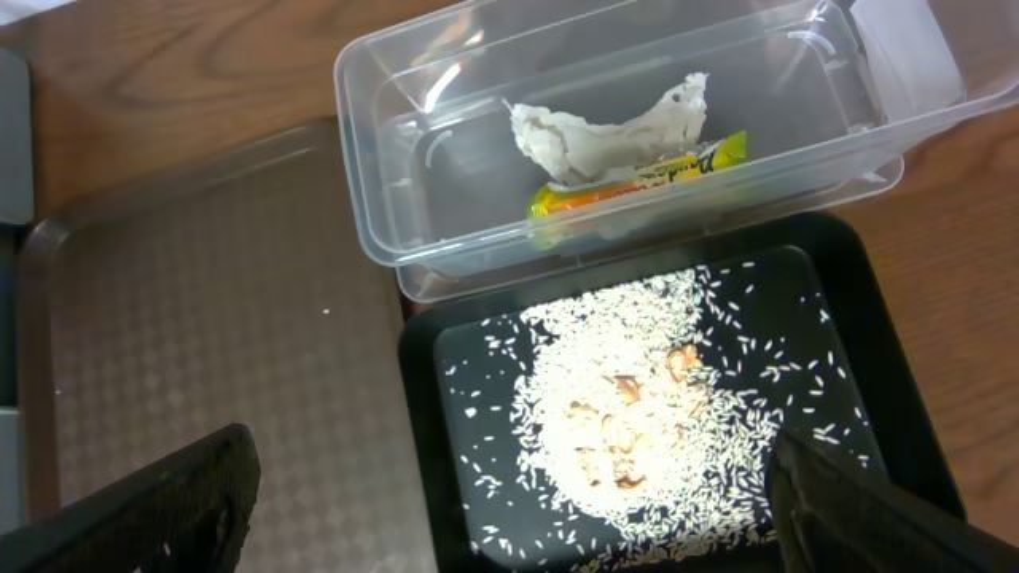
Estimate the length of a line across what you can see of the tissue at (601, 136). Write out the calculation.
Real size ≈ 11.6 cm
Edges: (521, 151), (703, 119)
Size in the image = √((703 − 521)² + (151 − 119)²) = 185 px
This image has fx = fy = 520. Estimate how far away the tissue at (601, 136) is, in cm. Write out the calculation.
Depth = focal length × real size ÷ size in the image = 520 × 11.6 ÷ 185 = 32.6 cm
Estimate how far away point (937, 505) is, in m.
0.26
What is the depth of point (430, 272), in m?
0.35
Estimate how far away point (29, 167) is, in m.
0.43
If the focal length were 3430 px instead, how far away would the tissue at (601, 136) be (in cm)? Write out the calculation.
Depth = focal length × real size ÷ size in the image = 3430 × 11.6 ÷ 185 = 215.1 cm
